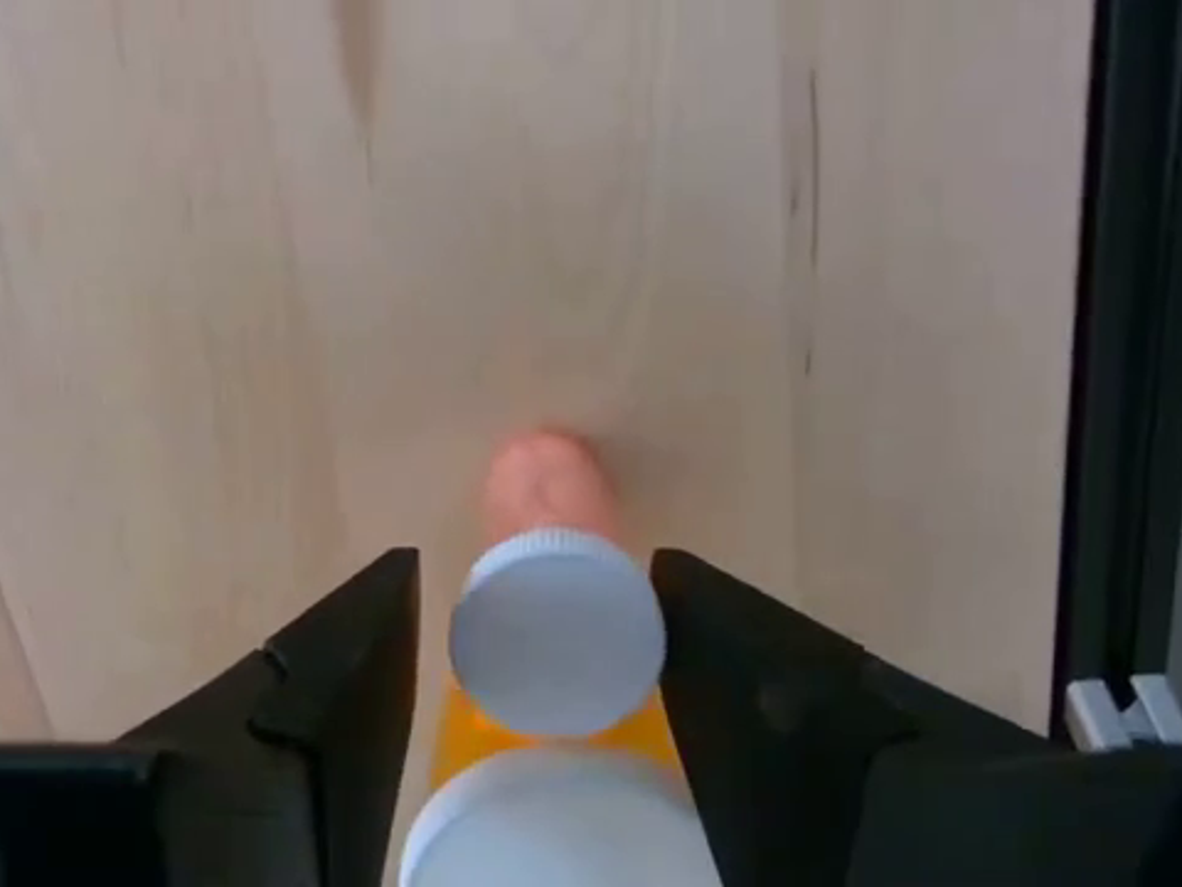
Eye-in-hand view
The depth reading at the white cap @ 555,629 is 0.097 metres.
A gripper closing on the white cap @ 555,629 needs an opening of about 0.026 metres.
